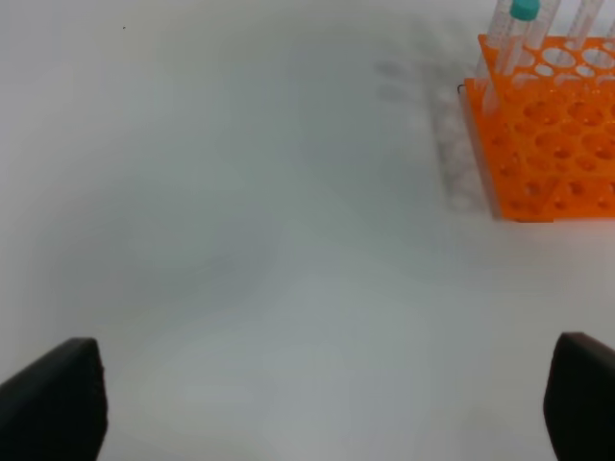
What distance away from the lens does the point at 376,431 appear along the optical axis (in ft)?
1.178

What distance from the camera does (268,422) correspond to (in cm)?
36.3

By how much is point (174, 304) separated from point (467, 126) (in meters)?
0.306

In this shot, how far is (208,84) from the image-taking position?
57.1cm

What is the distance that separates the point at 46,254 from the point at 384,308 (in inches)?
10.01

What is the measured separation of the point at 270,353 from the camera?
39.2cm

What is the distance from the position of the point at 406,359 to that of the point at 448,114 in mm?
256

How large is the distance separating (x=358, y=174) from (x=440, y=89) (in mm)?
142

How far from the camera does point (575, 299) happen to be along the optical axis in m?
0.418

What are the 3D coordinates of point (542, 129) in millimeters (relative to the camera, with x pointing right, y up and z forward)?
(182, 76, 456)

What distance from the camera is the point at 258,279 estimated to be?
0.430 m

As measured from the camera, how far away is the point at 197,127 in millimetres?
532

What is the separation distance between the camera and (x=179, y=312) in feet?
1.351

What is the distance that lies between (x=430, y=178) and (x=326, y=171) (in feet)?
0.291

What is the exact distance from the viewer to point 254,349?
0.395m

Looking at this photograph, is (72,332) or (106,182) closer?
(72,332)

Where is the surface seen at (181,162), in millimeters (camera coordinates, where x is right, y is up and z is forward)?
(-109, 56, 505)

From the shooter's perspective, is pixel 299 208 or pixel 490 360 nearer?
pixel 490 360

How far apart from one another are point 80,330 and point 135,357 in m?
0.046

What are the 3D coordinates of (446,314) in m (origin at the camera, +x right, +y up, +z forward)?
(0.097, -0.061, 0.411)

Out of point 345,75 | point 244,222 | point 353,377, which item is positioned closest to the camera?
point 353,377

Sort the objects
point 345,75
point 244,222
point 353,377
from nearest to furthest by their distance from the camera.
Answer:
point 353,377, point 244,222, point 345,75

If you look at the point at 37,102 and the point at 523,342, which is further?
the point at 37,102
